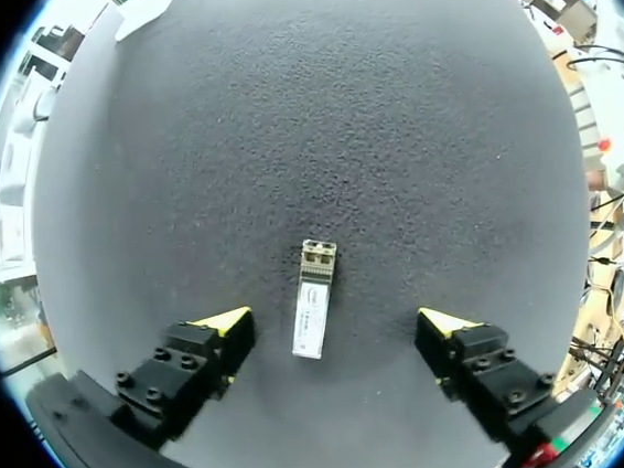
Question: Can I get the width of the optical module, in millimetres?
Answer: 13mm

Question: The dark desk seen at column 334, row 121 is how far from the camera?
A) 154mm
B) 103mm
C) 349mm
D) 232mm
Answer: B

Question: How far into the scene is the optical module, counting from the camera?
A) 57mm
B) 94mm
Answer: B

